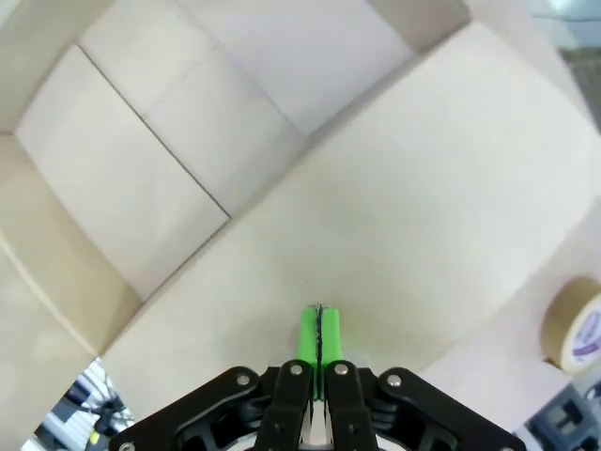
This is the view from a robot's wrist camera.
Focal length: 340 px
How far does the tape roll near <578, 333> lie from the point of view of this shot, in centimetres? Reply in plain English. The camera is separated from the tape roll near <578, 333> by 28.6 cm.
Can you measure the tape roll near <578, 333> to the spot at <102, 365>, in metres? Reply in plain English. The 3D distance between the tape roll near <578, 333> and the spot at <102, 365> comes to 0.471 m.
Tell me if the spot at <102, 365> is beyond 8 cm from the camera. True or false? True
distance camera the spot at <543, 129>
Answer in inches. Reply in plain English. From the lens, the spot at <543, 129> is about 6.4 in away.
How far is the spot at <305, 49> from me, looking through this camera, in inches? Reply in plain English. From the viewpoint of this photo, the spot at <305, 49> is 10.1 in away.
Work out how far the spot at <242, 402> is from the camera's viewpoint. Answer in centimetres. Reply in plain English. The distance from the camera to the spot at <242, 402> is 9.3 cm.
